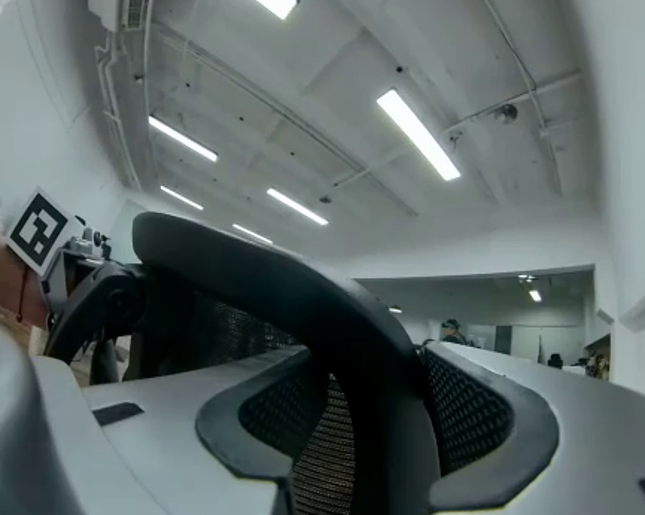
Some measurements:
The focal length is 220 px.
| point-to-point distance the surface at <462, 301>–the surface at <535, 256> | 5.07 meters |
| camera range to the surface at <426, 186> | 3.21 meters |
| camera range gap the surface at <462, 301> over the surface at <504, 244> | 4.03 meters |
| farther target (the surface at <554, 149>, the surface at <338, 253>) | the surface at <338, 253> |
